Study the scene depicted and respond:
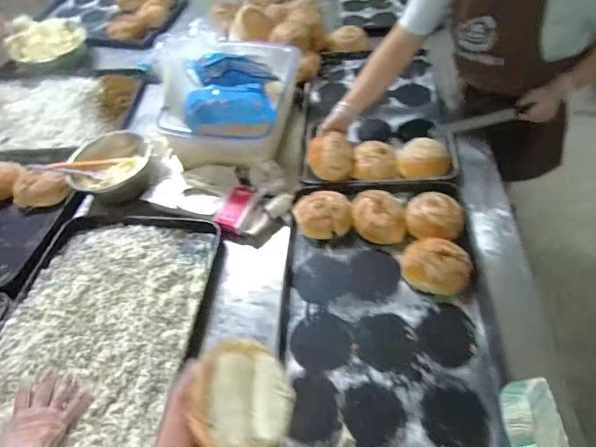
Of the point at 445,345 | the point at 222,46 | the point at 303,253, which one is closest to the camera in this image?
the point at 445,345

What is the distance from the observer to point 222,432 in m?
0.411

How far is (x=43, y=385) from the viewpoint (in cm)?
71.0

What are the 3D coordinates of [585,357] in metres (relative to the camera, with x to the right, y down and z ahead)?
(0.960, 0.448, 1.276)

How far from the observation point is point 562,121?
967mm

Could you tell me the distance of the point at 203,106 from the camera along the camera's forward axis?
2.916 feet

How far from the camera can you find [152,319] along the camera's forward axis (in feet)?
2.534

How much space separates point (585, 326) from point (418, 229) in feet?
3.077

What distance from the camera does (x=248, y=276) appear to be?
851mm

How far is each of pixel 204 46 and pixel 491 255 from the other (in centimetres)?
89.9

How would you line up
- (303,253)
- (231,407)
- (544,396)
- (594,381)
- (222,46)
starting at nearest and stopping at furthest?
(544,396) < (231,407) < (303,253) < (222,46) < (594,381)

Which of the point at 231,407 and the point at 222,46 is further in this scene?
the point at 222,46

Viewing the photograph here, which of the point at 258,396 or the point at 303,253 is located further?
the point at 303,253

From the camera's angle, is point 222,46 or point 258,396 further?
point 222,46

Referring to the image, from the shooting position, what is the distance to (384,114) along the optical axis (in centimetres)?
115.9

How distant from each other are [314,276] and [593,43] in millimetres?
766

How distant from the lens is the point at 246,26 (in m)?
1.222

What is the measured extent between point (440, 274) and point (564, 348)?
3.094 ft

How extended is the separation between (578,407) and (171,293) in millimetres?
1330

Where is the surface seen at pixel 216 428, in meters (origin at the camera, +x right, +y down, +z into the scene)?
(-0.085, 0.213, 0.410)

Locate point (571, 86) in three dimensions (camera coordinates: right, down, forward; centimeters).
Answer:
(63.7, -31.9, 88.9)

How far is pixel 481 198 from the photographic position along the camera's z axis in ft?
2.952

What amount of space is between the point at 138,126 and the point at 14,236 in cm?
44.3
